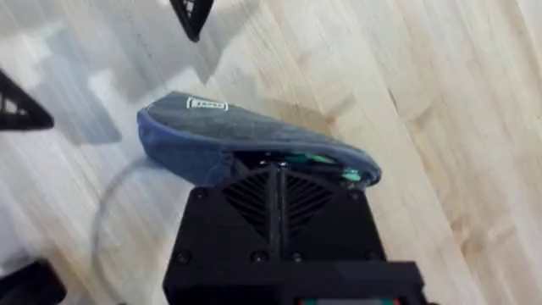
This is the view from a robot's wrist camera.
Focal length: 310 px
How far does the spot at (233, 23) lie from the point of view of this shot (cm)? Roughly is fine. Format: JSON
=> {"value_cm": 33}
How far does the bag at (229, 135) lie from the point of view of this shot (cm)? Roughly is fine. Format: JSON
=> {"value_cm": 25}
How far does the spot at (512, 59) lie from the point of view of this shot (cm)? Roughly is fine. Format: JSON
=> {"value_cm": 42}
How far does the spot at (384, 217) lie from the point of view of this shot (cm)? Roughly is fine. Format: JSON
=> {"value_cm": 38}
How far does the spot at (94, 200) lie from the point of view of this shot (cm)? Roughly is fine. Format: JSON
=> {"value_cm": 31}
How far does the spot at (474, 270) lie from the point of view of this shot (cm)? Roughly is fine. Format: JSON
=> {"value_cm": 41}
